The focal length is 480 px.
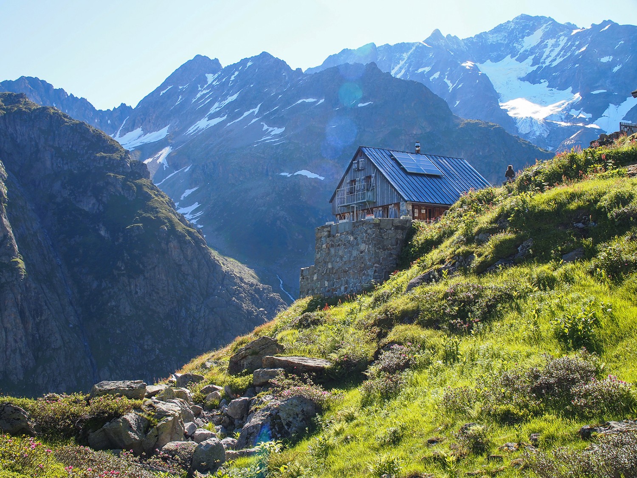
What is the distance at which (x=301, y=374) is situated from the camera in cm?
1230

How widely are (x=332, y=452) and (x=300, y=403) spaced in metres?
2.21

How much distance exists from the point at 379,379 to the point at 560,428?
172 inches

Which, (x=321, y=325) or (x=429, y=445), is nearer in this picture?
(x=429, y=445)

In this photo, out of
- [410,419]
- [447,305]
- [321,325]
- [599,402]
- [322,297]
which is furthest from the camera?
[322,297]

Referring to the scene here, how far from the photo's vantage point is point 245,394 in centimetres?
1285

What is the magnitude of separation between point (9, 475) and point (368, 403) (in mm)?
6231

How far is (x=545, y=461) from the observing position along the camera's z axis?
5.81m

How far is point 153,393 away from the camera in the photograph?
1264cm

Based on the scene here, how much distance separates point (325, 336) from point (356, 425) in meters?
5.91

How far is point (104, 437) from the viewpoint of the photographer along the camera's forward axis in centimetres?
956

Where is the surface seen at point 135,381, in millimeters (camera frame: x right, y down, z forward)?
(-4400, 3424, 11625)

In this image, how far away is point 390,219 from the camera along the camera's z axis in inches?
858

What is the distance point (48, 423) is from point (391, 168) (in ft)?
110

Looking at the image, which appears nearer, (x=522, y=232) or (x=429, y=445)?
(x=429, y=445)

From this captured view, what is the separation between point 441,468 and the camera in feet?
22.1

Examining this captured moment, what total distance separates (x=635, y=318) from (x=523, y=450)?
3.39 metres

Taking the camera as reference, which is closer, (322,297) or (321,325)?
(321,325)

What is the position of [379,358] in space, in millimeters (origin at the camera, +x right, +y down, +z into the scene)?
(1499, 2967, 11969)

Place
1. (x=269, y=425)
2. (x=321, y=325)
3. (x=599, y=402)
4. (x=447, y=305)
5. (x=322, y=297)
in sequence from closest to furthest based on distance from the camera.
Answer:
(x=599, y=402)
(x=269, y=425)
(x=447, y=305)
(x=321, y=325)
(x=322, y=297)

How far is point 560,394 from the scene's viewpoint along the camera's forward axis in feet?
23.1

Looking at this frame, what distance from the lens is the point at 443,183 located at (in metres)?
38.1

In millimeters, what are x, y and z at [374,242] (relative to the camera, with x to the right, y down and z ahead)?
(2491, 152, 21547)
